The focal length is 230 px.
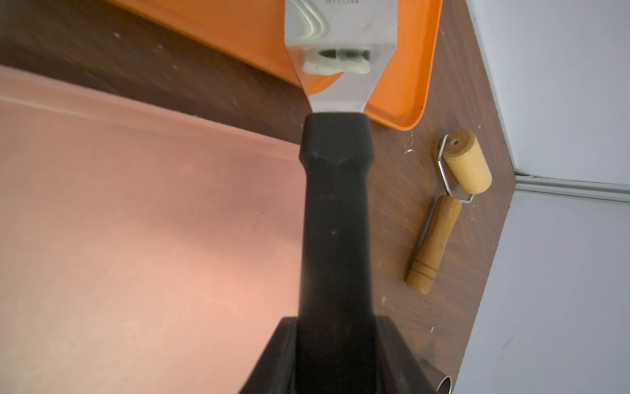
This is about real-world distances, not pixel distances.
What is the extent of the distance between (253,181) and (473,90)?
1.312ft

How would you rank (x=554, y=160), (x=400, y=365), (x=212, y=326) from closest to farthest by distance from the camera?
(x=400, y=365) < (x=212, y=326) < (x=554, y=160)

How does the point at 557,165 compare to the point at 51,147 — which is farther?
the point at 557,165

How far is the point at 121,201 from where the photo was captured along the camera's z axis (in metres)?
0.118

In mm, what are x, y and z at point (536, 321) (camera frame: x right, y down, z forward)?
(527, 276, 532)

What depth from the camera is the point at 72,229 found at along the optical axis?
0.108 metres

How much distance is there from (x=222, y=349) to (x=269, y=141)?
14.1 cm

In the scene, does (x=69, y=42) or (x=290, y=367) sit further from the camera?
(x=69, y=42)

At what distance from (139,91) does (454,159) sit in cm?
32.1

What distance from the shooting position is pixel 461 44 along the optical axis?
323 mm

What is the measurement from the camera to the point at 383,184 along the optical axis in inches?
9.85

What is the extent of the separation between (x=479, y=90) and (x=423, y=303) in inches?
13.61

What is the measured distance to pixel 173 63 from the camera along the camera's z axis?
0.126 m

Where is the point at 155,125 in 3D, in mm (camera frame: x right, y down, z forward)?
(-84, -35, 122)

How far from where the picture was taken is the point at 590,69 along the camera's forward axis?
0.322 meters

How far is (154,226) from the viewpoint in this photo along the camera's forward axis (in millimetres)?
129

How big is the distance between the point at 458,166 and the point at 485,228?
30.4 cm

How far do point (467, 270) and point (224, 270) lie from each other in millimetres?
489

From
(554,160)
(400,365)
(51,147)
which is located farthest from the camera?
(554,160)

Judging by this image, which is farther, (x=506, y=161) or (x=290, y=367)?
(x=506, y=161)

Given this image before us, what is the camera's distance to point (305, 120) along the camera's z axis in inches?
3.80

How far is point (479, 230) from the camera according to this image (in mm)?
481

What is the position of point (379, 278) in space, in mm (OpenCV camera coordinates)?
(77, 90, 271)
